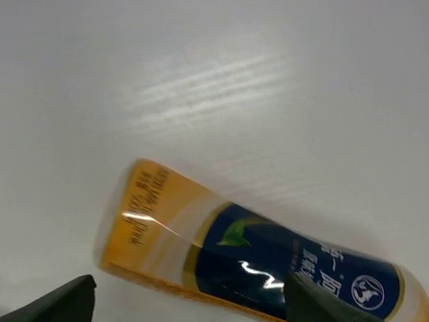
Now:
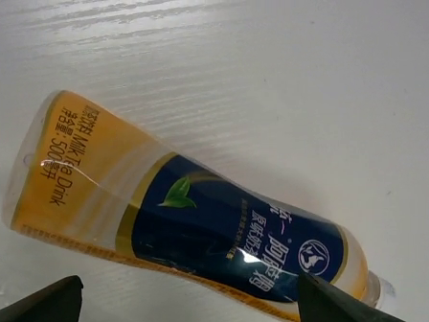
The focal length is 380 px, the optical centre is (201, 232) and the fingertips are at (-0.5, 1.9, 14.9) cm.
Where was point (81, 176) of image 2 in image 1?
[154, 222]
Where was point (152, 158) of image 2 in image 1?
[211, 206]
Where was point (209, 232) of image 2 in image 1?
[261, 267]
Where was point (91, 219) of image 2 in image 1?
[161, 257]
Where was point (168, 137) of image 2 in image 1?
[229, 193]
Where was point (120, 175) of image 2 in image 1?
[184, 220]
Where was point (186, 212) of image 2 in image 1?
[241, 250]
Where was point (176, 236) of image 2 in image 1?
[233, 271]
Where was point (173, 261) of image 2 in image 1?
[232, 294]
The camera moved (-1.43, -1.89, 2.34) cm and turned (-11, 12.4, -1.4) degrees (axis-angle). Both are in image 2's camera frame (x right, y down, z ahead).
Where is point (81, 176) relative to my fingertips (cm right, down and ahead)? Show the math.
Same point in image 1: (154, 222)
Lens distortion: small
Corrected for the turn = (154, 222) rotated by (11, -12.4, 1.4) degrees = (65, 143)
Shift in y = 143 - 176 = -33 px
Pixels from centre = 143 - 232 = -89 px
Depth = (focal length * move down - pixels from centre * move ahead) / shift = (380 * (-1.89) - (-89) * 2.34) / (-33) = (-718.2 - (-208.26)) / (-33) = -509.94 / (-33) = 15.5 cm
Right of the camera = (x - centre x) * depth / focal length = (81 - 201) * 15.5 / 380 = -4.9 cm
Down from the camera = (y - centre y) * depth / focal length = (176 - 232) * 15.5 / 380 = -2.3 cm
Offset = (right, down, depth) - fingertips = (-4.9, -2.3, 15.5) - (-0.5, 1.9, 14.9) = (-4.4, -4.2, 0.6) cm
Between the fingers? no
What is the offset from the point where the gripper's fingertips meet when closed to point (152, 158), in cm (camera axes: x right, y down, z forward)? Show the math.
Same point in image 1: (211, 206)
Lens distortion: small
Corrected for the turn = (211, 206) rotated by (11, -12.4, 1.4) degrees = (128, 129)
Shift in y = 129 - 158 = -29 px
Pixels from centre = 129 - 232 = -103 px
Depth = (focal length * move down - pixels from centre * move ahead) / shift = (380 * (-1.89) - (-103) * 2.34) / (-29) = (-718.2 - (-241.02)) / (-29) = -477.18 / (-29) = 16.5 cm
Right of the camera = (x - centre x) * depth / focal length = (152 - 201) * 16.5 / 380 = -2.1 cm
Down from the camera = (y - centre y) * depth / focal length = (158 - 232) * 16.5 / 380 = -3.2 cm
Offset = (right, down, depth) - fingertips = (-2.1, -3.2, 16.5) - (-0.5, 1.9, 14.9) = (-1.6, -5.1, 1.6) cm
Between the fingers? no
